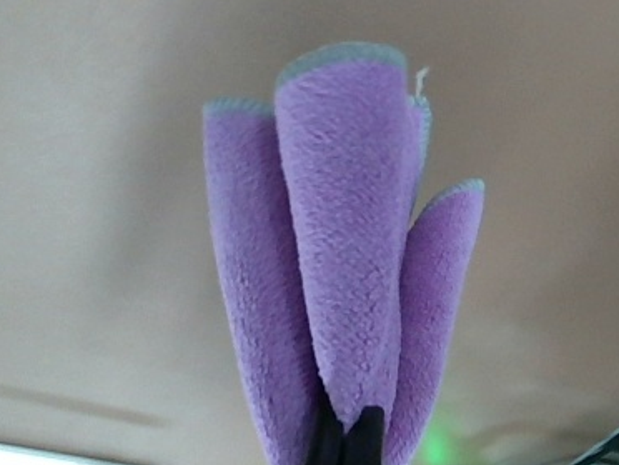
Operator: how far point 425,347 from point 127,234
(in centimeters) No need to be exact. Just the number.
Robot: 51
Operator: how far point 310,402 from point 511,369
(in centimeters) No need to be exact. Just the number.
Robot: 71
Operator: how far point 17,87 from point 113,249
(in centimeters) No need to be exact. Just the number.
Robot: 18
Operator: Can you tell how far point 113,249 is from the camera in centimeters? No need to be exact. Just the number.
Robot: 65
Operator: From the camera's point of view, is point 127,234 more than 40 cm away? (yes/no)
Robot: Yes
Operator: What's the distance from my viewpoint to point 511,369 in centimeters? No need to be exact. Just the number.
Robot: 81
Operator: Can you tell how far point 425,347 is from the camera in centimeters? No need to be exact. Just the number.
Robot: 17
Operator: Find the depth of point 62,459. (in centimeters) No need to be exact. Just the number.
Robot: 89
